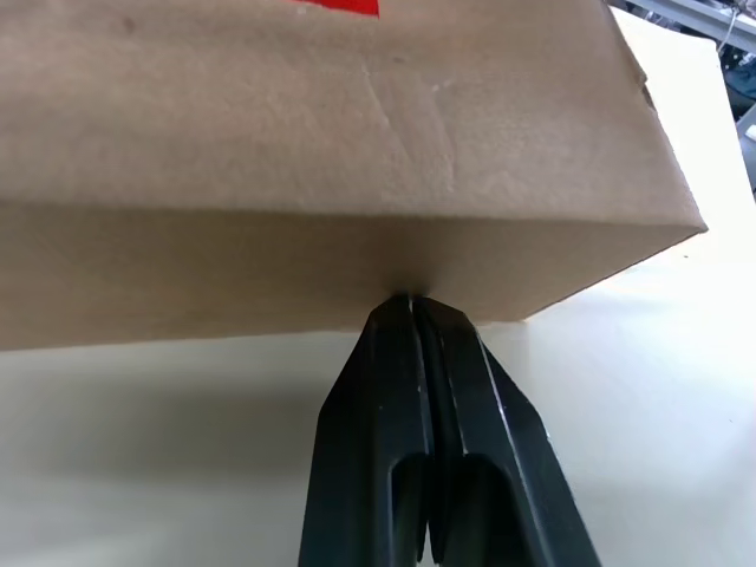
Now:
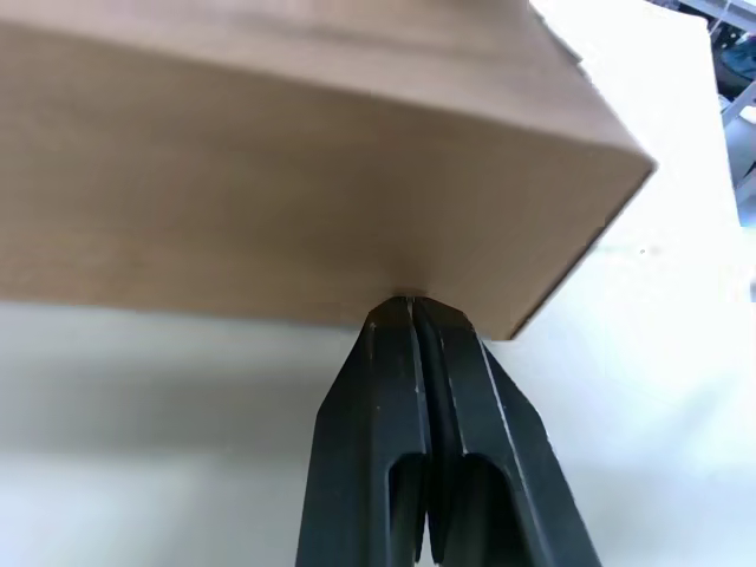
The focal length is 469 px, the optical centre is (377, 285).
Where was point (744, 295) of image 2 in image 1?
out of view
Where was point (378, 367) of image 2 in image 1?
on the gripper
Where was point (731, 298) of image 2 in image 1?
out of view
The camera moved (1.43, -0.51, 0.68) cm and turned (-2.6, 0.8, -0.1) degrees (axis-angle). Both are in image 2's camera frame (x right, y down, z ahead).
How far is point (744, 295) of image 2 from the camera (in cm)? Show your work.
In image 1: out of view, so can't triangulate
Depth by eye ≈ 16.2 cm
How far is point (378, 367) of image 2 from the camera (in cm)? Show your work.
In image 1: it moves with the camera, so can't triangulate
Depth by eye ≈ 6.6 cm
